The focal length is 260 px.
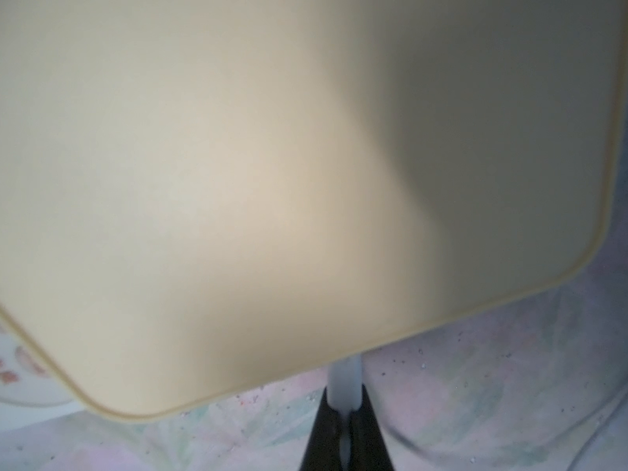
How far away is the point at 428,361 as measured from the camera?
4.44 inches

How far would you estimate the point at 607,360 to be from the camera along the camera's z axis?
0.121 meters

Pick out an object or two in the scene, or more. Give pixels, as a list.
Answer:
- scale [243, 184]

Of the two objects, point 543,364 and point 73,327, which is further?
point 543,364

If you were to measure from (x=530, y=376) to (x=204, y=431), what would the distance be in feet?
0.514

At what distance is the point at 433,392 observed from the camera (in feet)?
0.393

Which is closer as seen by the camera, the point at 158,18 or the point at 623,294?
the point at 158,18

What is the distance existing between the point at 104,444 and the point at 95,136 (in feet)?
0.434

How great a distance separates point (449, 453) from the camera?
13.8cm

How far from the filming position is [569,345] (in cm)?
11.5

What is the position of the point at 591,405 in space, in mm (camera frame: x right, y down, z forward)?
(157, 90, 132)

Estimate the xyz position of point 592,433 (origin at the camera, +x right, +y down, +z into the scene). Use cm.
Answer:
(17.1, 11.3, 14.2)

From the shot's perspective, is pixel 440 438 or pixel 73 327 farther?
pixel 440 438

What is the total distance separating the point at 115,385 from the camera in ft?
0.223

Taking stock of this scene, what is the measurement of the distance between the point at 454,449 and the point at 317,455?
0.123m

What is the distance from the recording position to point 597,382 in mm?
126

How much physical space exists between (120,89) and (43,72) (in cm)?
1.1

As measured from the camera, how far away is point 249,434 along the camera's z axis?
0.398ft
